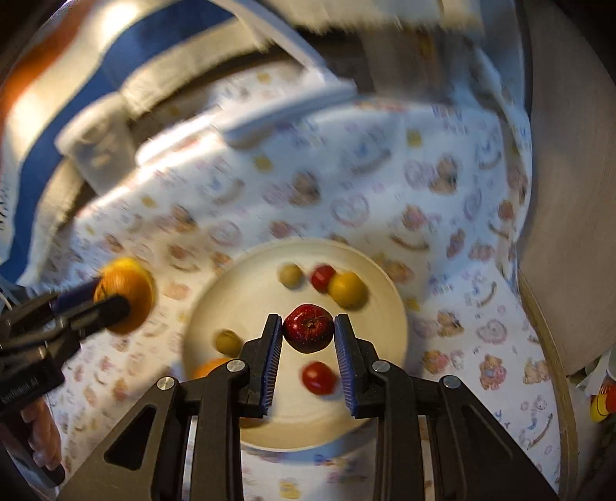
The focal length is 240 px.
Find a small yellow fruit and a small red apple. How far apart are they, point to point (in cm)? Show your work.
Small yellow fruit: at (347, 289), depth ≈ 19.6 cm
Small red apple: at (308, 326), depth ≈ 10.8 cm
Gap across the image ≈ 3.3 cm
Depth gap = 19.6 - 10.8 = 8.8 cm
Straight-line distance = √(gap across the image² + depth gap²) = √(3.3² + 8.8²) = 9.4 cm
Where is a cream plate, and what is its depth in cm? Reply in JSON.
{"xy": [302, 420], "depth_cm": 14.7}
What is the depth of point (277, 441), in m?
0.127
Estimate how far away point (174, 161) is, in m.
0.183
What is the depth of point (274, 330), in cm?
9.8
